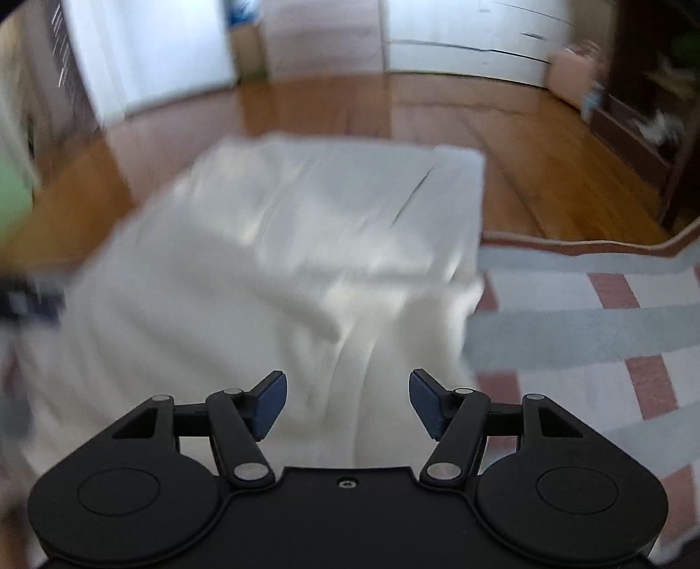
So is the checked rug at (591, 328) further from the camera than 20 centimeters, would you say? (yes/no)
Yes
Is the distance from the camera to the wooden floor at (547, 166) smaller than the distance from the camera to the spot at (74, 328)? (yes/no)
No
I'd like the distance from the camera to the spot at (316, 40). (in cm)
88.8 centimeters
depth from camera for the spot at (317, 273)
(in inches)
12.4 inches
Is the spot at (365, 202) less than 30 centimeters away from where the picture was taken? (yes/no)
No
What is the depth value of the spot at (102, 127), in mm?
1236 millimeters
